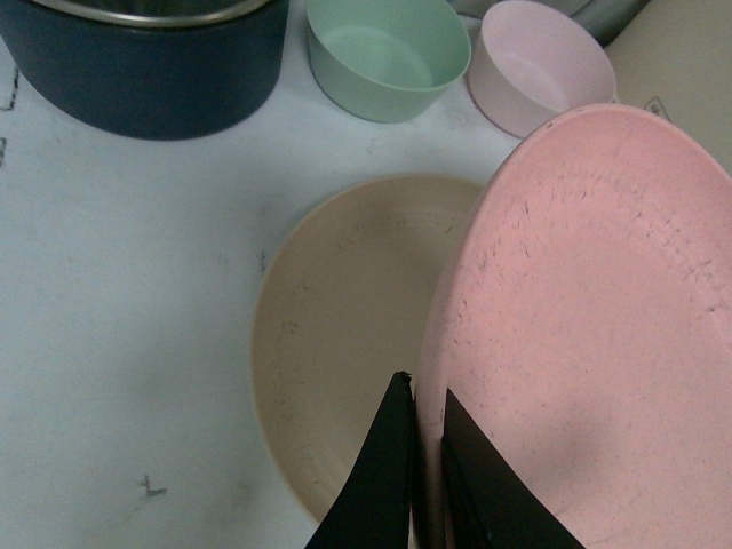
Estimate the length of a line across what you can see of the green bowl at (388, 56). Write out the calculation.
Real size ~ 10.8 cm
Edge pixels: (310, 61), (469, 61)
Size in the image = 469 - 310 = 159 px
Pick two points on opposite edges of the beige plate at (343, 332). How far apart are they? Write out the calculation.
Real size ~ 17.1 cm
Edge pixels: (281, 476), (394, 176)
Size in the image = sqrt((394 - 281)**2 + (476 - 176)**2) = 321 px
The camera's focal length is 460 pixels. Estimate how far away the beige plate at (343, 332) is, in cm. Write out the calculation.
Depth = focal length * real size / size in the image = 460 * 17.1 / 321 = 24.5 cm
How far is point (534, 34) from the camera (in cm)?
38.5
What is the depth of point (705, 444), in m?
0.167
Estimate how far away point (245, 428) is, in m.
0.220
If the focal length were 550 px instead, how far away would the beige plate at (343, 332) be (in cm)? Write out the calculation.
Depth = focal length * real size / size in the image = 550 * 17.1 / 321 = 29.3 cm
